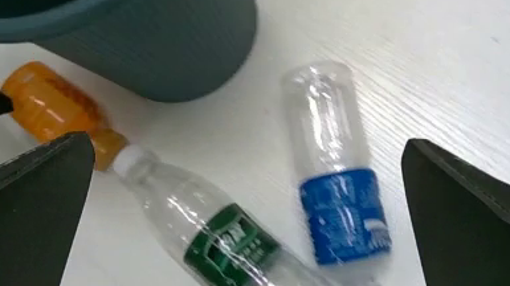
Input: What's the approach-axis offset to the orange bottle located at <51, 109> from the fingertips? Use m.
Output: Close to 0.217 m.
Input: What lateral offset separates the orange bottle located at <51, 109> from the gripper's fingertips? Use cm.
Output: Maybe 20.2 cm left.
